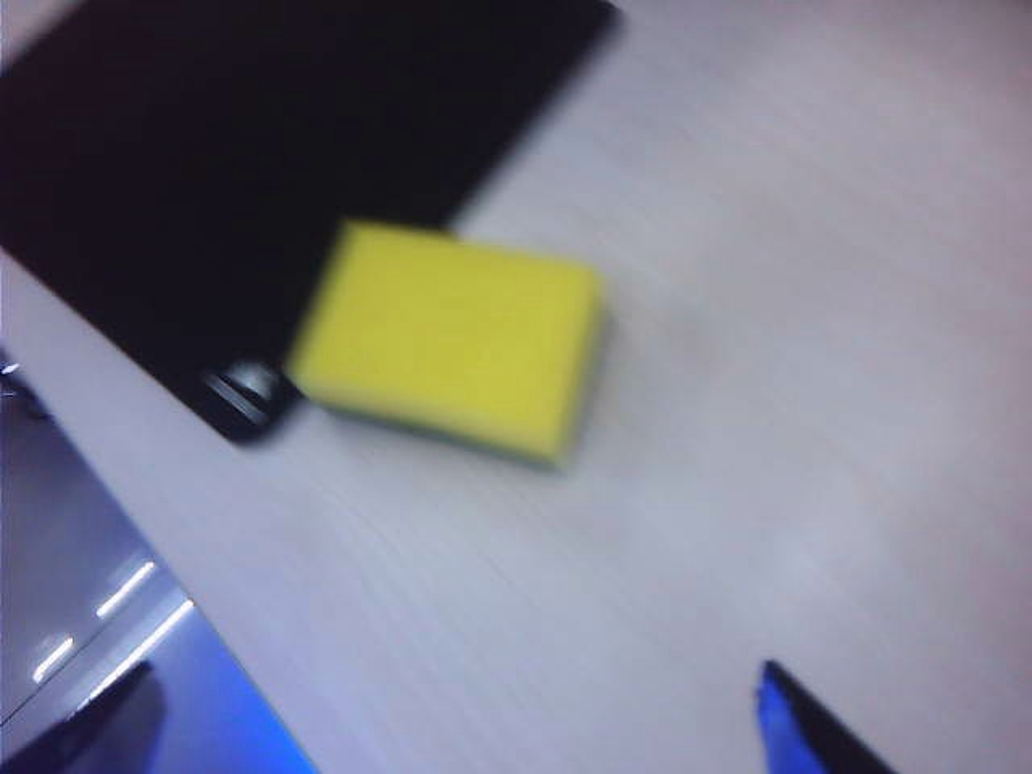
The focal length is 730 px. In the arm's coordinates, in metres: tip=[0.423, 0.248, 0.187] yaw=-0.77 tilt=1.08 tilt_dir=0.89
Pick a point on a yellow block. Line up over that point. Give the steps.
Yellow block: at (453, 339)
Where the gripper would land: (580, 749)
Error right in the picture ≈ -0.038 m
Error up in the picture ≈ 0.126 m
Picture right, in the arm's axes = (cos(yaw), sin(yaw)) = (cos(-0.77), sin(-0.77)) = (0.718, -0.696)
Picture up, in the arm's axes = (-sin(yaw), cos(yaw)) = (0.696, 0.718)
Move = error right × picture right + error up × picture up = -0.038 × (0.718, -0.696) + 0.126 × (0.696, 0.718) = (0.060, 0.117) m
New position = tip + move = (0.423, 0.248) + (0.060, 0.117) = (0.483, 0.365) m
Length of the move = √(0.060² + 0.117²) = 0.131 m
Lined up before moving (within 0.02 m)? 0.131 ≥ 0.02, so no
